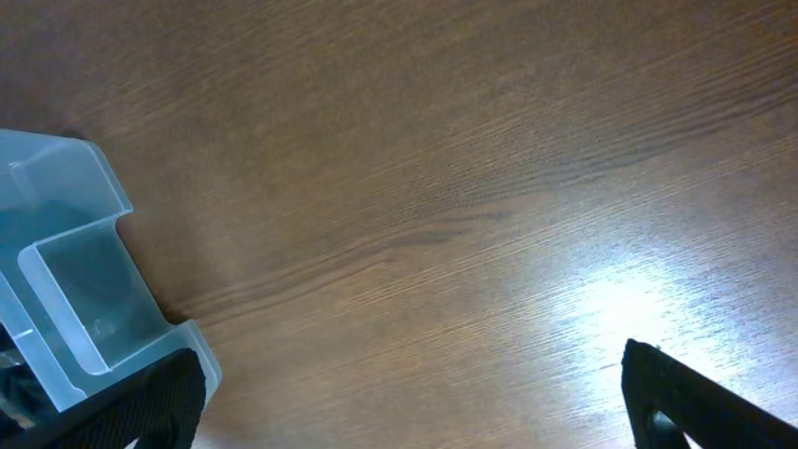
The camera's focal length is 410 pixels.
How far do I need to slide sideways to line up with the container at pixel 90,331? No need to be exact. 20 centimeters left
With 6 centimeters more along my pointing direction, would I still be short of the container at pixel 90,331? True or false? true
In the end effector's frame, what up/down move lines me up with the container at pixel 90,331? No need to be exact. 10 centimeters down
